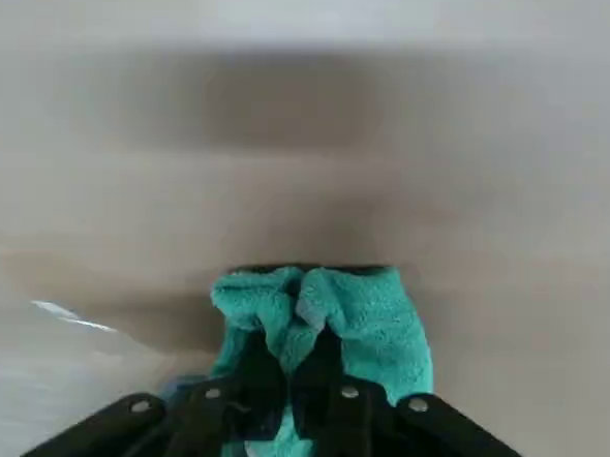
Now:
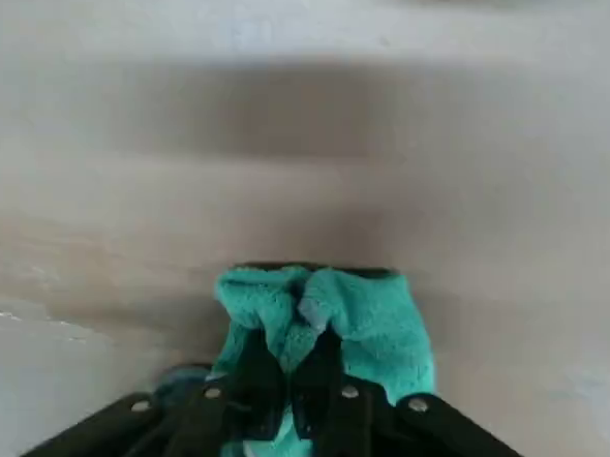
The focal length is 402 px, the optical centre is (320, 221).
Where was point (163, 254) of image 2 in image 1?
[267, 228]
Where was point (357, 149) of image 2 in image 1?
[477, 111]
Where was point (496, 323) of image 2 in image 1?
[601, 291]
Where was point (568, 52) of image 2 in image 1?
out of view
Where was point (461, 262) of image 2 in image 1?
[572, 228]
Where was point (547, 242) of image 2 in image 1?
out of view
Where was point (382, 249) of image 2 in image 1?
[492, 216]
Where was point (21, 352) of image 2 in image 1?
[113, 333]
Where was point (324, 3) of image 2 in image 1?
out of view
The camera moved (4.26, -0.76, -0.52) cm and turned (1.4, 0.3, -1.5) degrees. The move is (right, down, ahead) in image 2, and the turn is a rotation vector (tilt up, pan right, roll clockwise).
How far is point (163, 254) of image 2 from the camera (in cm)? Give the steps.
Same point in image 1: (267, 228)
Lens distortion: small
With the camera's turn undone = (267, 228) rotated by (-1.4, -0.3, 1.5) degrees = (265, 236)
Disparity in x = 265 - 163 = 102 px
Pixels from centre = 265 - 320 = -55 px
Depth = (focal length × move right - pixels from centre × move ahead) / disparity = (402 × 4.26 - (-55) × (-0.52)) / 102 = (1712.52 - 28.6) / 102 = 1683.92 / 102 = 16.5 cm
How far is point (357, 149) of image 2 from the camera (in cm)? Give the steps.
Same point in image 1: (477, 111)
Lens distortion: small
With the camera's turn undone = (477, 111) rotated by (-1.4, -0.3, 1.5) degrees = (476, 126)
Disparity in x = 476 - 357 = 119 px
Pixels from centre = 476 - 320 = 156 px
Depth = (focal length × move right - pixels from centre × move ahead) / disparity = (402 × 4.26 - 156 × (-0.52)) / 119 = (1712.52 - (-81.12)) / 119 = 1793.64 / 119 = 15.1 cm
